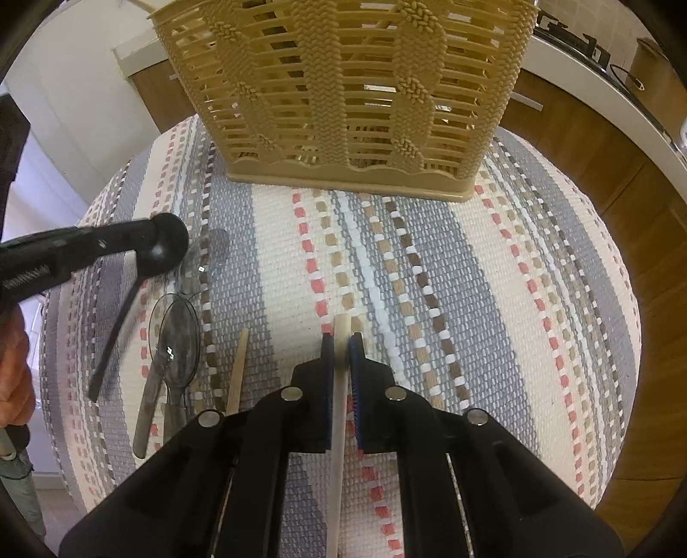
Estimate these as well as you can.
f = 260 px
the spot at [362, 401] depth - 8 cm.
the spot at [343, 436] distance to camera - 11 cm.
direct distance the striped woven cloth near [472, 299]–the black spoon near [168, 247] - 18 cm.
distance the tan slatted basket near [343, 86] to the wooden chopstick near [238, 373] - 15 cm.
